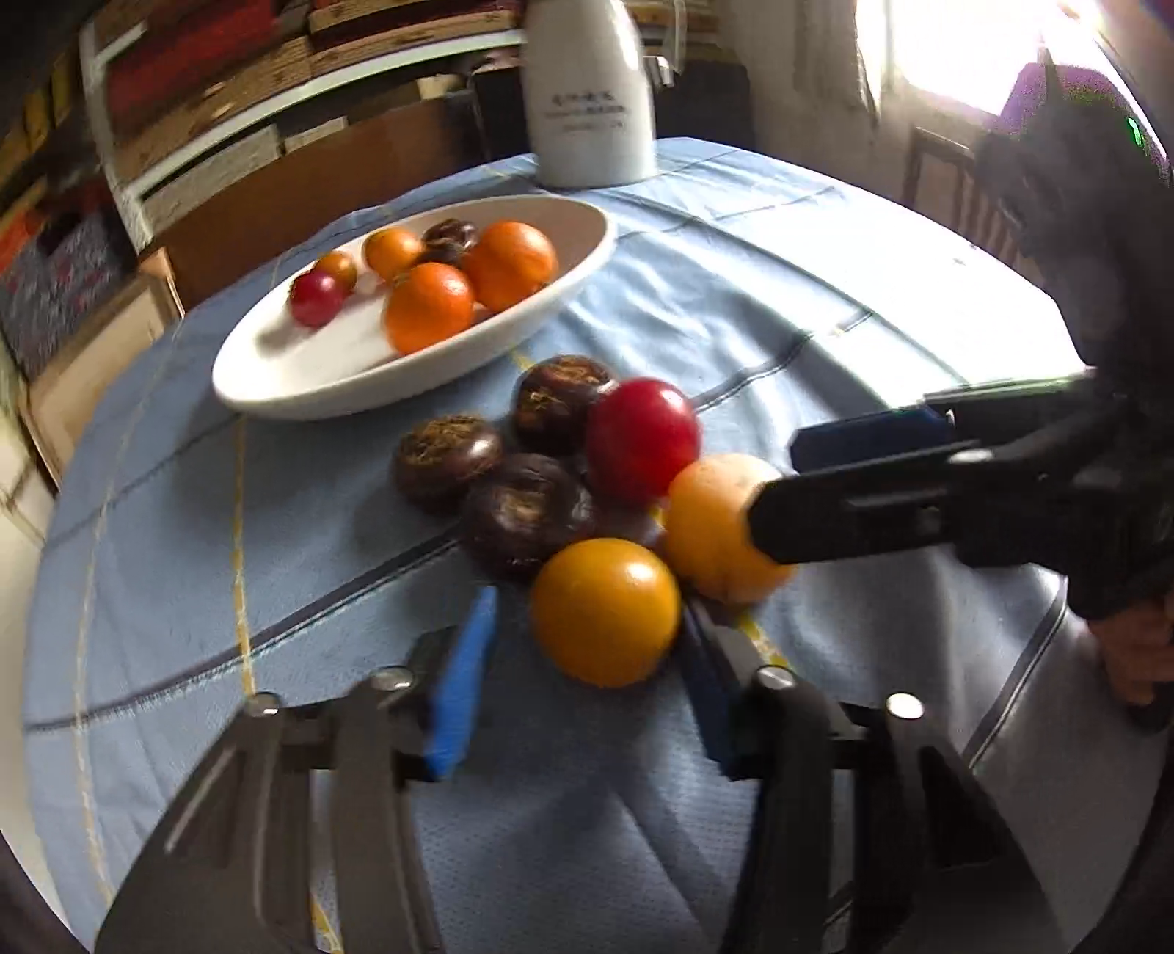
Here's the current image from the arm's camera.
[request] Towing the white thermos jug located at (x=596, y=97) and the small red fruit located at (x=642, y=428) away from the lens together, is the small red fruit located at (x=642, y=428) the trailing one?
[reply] yes
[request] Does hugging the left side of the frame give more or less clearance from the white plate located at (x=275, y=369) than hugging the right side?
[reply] less
